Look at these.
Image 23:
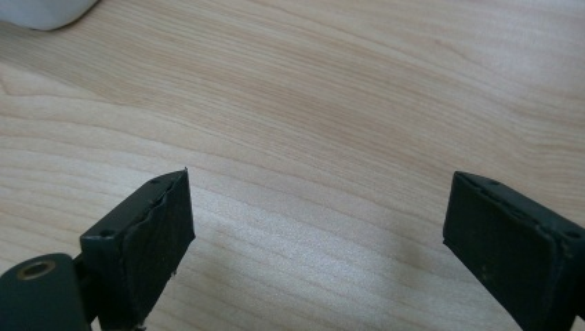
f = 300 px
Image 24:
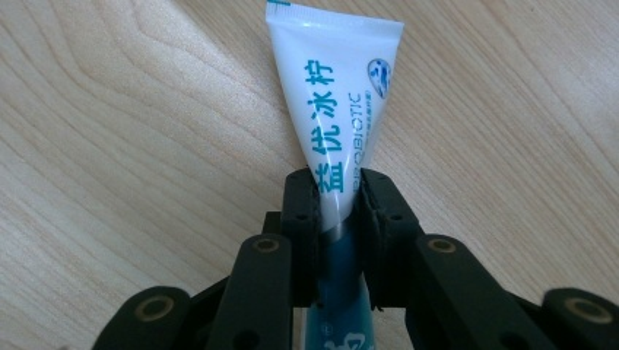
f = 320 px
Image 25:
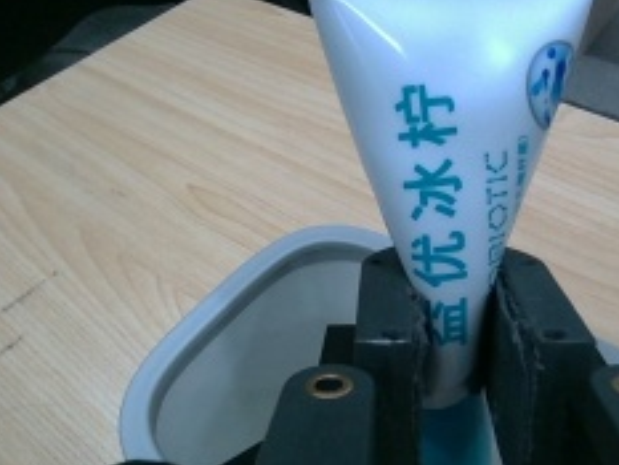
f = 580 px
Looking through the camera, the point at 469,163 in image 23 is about 13.1 cm away.
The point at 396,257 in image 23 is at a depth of 11.4 cm.
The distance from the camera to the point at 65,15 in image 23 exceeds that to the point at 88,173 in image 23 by 2.9 cm.
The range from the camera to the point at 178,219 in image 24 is 11.3 cm.
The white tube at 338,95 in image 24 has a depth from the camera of 8.4 cm.
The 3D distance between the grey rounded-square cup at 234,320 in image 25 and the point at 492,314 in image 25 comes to 7.3 cm.
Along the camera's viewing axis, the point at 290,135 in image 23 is 13.5 cm out.
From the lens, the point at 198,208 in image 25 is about 32.4 cm away.
